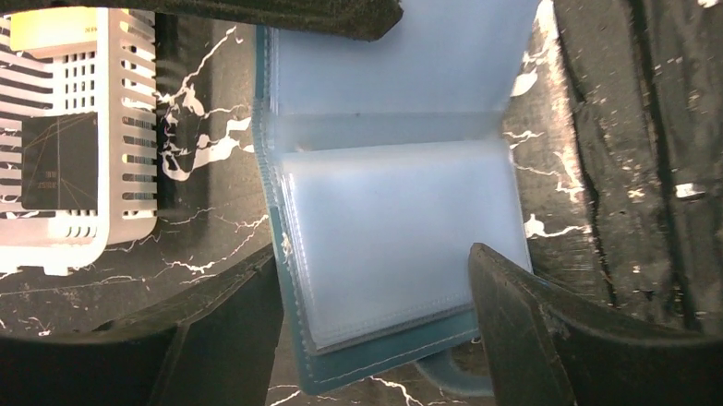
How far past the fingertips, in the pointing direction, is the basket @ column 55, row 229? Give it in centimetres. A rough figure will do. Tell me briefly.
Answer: Something like 6 centimetres.
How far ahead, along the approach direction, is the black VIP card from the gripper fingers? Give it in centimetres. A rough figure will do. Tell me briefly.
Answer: 9 centimetres from the fingertips.
